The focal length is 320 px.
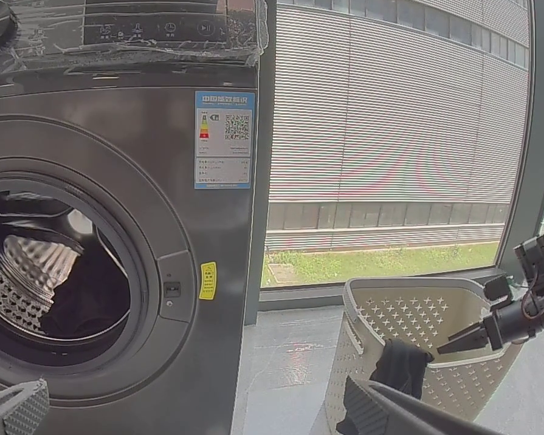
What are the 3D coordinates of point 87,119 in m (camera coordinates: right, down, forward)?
(-0.194, -0.109, 0.292)

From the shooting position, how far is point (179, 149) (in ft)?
1.100

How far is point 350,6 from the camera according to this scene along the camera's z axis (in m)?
0.955

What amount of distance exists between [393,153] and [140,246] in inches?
41.43

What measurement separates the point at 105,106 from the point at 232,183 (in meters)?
0.167

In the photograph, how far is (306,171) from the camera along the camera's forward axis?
108.5 cm

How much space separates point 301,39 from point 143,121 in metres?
0.807

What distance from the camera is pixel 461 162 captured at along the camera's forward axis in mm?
1305

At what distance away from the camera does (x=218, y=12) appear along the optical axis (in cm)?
30.1

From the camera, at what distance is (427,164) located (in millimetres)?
1245

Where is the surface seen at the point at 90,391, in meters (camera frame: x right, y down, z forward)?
(-0.274, 0.283, 0.403)

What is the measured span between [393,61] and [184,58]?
1002 millimetres

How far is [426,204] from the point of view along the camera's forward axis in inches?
51.92

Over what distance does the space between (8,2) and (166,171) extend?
0.272 metres

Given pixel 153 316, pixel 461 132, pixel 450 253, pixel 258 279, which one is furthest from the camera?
pixel 450 253

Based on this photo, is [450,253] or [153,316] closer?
[153,316]

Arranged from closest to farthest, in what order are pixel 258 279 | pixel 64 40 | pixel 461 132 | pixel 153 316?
pixel 64 40 < pixel 153 316 < pixel 258 279 < pixel 461 132

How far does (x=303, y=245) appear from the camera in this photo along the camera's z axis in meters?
1.185

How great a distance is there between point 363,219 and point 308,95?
20.31 inches

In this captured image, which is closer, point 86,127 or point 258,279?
point 86,127

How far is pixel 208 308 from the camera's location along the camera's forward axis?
1.351 feet

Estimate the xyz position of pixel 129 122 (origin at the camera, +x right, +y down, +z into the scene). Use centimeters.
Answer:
(-15.0, -10.5, 30.8)

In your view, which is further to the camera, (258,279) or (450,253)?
(450,253)
